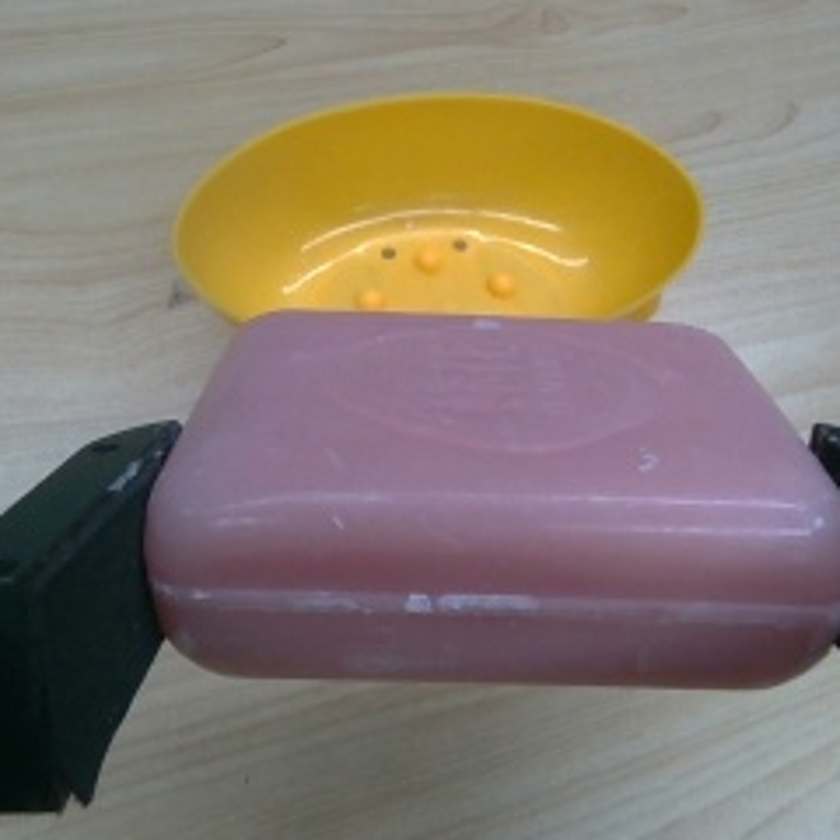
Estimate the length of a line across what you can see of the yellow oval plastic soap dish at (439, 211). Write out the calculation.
Physical span ≈ 12.6 cm
Edges: (179, 212), (701, 203)
Apparent span = √((701 - 179)² + (212 - 203)²) = 522 px
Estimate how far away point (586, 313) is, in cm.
20.4
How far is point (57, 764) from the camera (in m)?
0.065
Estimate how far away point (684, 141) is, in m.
0.276
